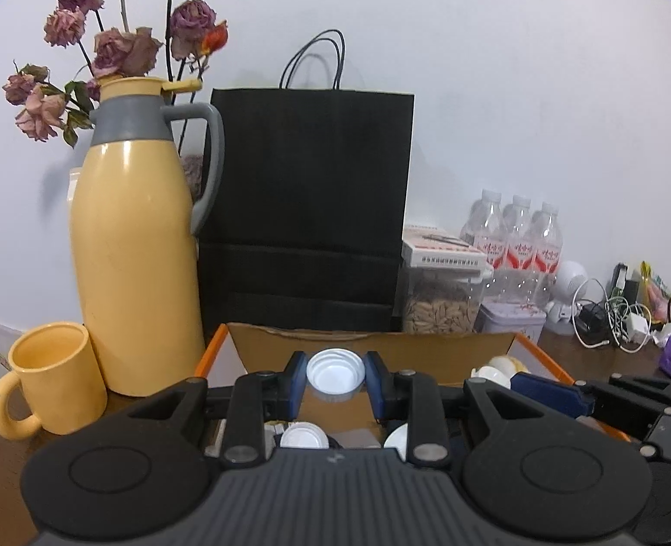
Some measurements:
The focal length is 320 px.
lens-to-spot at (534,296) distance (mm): 495
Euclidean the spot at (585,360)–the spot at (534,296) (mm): 152
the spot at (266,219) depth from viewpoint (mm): 385
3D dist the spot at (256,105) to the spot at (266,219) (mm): 145
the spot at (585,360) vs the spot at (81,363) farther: spot at (585,360)
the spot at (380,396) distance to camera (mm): 105
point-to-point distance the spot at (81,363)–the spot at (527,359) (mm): 448
